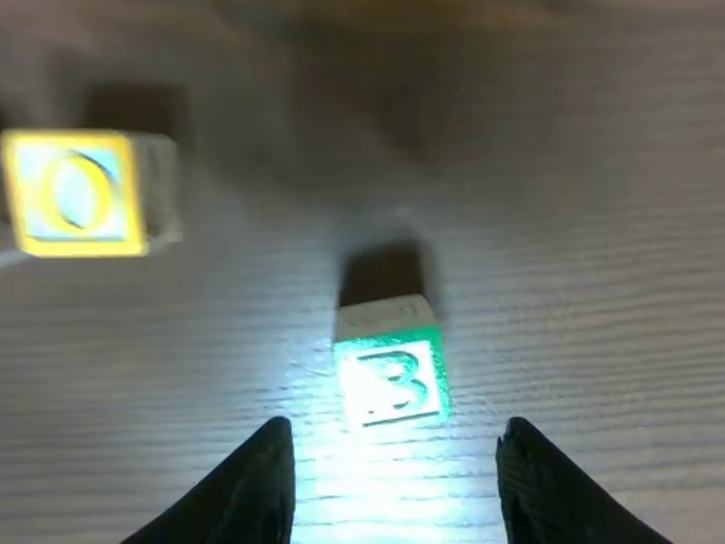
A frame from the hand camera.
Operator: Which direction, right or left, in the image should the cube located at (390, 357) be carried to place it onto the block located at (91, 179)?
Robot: Left
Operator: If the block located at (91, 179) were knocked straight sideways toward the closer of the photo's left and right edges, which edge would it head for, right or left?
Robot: Left
